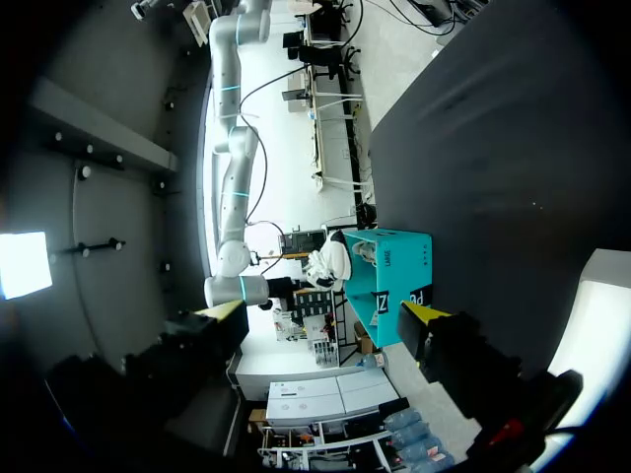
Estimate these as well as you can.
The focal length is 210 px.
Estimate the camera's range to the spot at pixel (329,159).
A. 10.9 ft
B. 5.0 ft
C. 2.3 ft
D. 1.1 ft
A
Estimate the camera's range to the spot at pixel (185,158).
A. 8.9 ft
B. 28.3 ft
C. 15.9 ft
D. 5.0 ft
A
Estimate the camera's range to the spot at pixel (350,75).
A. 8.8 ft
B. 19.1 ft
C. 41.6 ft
A
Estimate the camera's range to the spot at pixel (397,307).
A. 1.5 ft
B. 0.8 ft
A
